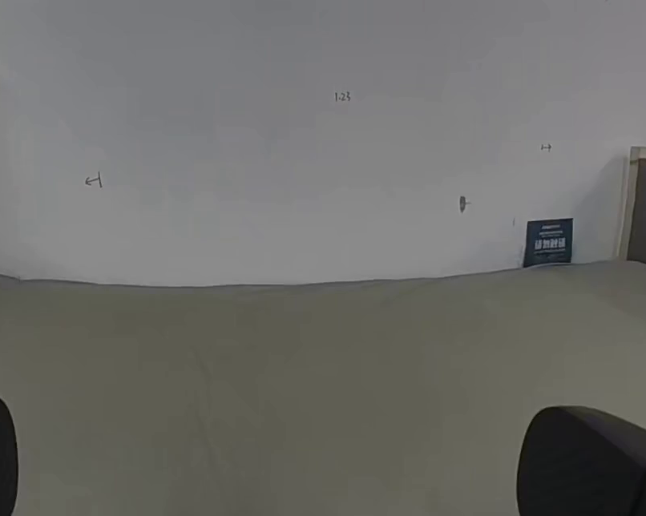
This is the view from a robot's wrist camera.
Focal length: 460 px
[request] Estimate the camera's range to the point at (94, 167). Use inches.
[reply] Approximately 40.6in.
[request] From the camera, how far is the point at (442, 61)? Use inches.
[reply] Approximately 42.6in.
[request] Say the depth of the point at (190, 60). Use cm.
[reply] Approximately 98.7cm.
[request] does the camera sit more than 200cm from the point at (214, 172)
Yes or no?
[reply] No.
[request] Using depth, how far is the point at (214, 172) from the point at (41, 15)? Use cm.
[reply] Approximately 62.3cm.
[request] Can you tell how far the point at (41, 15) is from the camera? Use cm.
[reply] Approximately 88.3cm.
